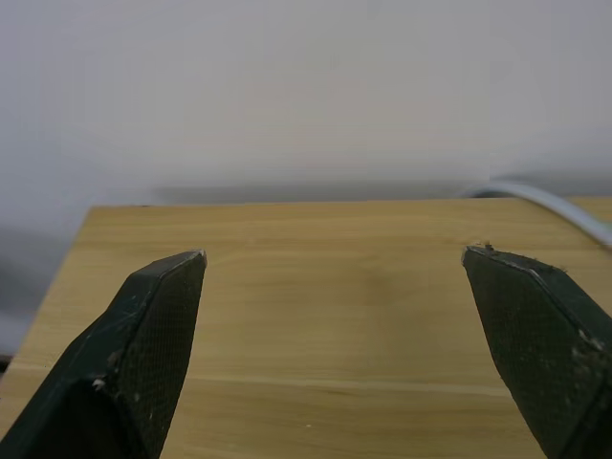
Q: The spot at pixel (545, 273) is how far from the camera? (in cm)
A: 7.4 cm
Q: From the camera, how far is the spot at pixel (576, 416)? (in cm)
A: 6.1 cm
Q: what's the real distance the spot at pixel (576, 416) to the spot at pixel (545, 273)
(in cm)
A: 2.6 cm
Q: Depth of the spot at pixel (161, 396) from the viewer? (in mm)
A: 69 mm
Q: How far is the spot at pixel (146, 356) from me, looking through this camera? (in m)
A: 0.064 m
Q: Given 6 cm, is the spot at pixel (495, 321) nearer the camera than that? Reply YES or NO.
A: NO
